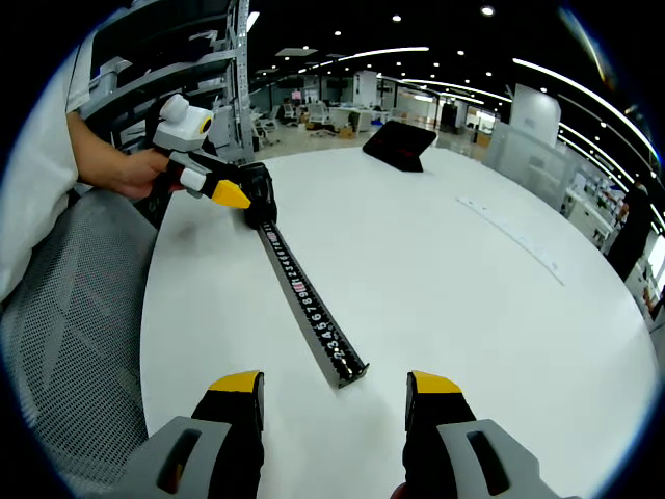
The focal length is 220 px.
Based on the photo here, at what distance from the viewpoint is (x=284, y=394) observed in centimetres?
14.6

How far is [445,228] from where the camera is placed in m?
0.315

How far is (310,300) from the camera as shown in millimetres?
203

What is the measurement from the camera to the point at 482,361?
0.162m

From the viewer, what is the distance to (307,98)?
452.2cm

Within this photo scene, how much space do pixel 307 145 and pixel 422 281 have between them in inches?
148.35

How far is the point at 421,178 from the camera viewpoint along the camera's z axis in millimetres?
464

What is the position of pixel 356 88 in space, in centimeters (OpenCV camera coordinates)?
(54.4, -445.7, 429.5)

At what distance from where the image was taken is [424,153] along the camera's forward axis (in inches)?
26.25

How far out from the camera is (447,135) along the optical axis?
14.031ft

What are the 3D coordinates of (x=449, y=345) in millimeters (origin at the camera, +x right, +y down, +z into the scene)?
(107, 77, 177)

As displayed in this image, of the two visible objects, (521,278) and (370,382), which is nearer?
(370,382)

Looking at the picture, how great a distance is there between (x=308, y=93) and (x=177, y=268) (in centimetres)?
615.3

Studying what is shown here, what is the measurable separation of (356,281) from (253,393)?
16.9cm

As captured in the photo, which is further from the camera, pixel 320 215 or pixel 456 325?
pixel 320 215

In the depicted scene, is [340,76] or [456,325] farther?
[340,76]

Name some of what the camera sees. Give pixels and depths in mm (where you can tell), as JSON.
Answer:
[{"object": "case", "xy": [258, 199], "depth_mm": 280}, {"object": "mesh chair", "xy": [73, 313]}]

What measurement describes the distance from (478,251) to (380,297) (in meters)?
0.185
